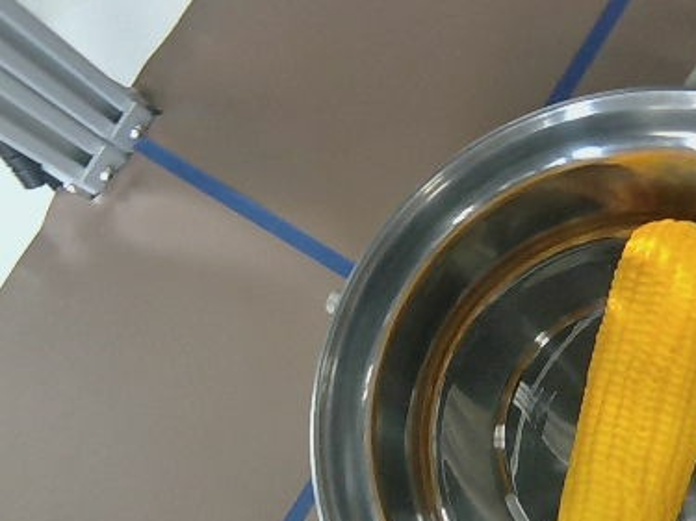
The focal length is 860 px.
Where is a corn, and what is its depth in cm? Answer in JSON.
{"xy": [665, 334], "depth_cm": 32.7}
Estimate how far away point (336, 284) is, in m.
0.464
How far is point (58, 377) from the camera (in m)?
0.492
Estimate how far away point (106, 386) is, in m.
0.483
